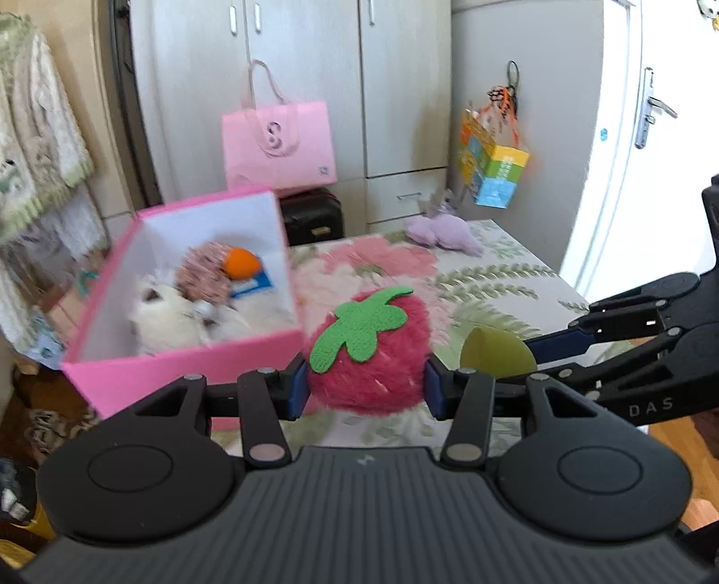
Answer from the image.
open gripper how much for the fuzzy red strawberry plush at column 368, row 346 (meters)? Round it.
0.05 m
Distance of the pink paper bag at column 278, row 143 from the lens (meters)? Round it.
0.88 m
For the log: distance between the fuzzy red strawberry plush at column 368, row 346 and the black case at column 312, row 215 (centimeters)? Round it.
83 cm
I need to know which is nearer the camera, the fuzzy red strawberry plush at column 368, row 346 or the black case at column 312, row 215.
the fuzzy red strawberry plush
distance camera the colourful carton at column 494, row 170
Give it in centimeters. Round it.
82 cm
